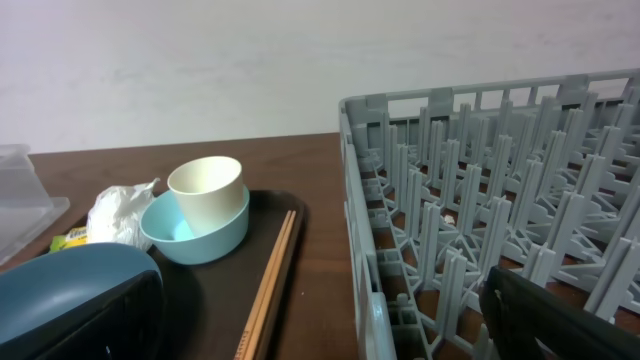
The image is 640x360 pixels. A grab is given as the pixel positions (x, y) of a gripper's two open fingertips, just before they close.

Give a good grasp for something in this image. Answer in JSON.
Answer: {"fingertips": [[171, 201], [254, 187]]}

